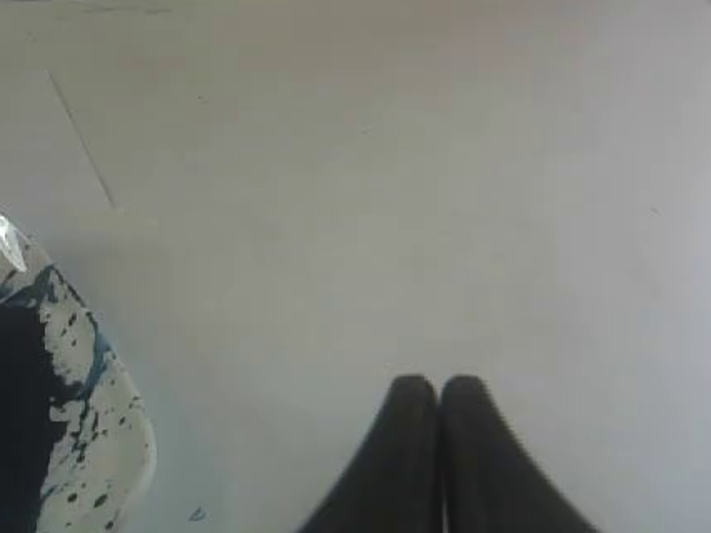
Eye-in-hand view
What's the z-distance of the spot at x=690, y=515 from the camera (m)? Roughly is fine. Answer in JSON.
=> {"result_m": 0.28}
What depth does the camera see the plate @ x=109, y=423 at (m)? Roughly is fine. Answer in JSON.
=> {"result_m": 0.32}
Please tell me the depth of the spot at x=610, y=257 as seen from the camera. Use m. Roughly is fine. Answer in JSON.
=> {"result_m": 0.39}
